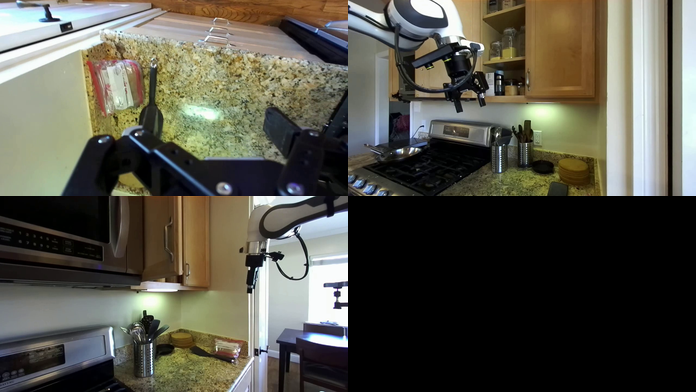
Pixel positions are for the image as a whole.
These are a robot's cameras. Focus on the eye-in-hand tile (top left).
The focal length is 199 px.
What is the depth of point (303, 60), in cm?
56.9
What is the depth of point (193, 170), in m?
0.080
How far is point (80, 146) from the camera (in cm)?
68.3
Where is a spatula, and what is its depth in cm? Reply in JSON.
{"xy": [152, 114], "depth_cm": 14.9}
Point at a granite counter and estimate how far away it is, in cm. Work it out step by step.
Position in the image: (217, 81)
Endpoints: (86, 83), (327, 120)
Apparent size = √((327 − 86)² + (120 − 83)²) = 244 px
True size ≈ 77.3 cm
Depth = focal length × true size ÷ apparent size = 199 × 77.3 ÷ 244 = 63.0 cm
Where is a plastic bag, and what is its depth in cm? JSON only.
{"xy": [118, 84], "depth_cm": 64.4}
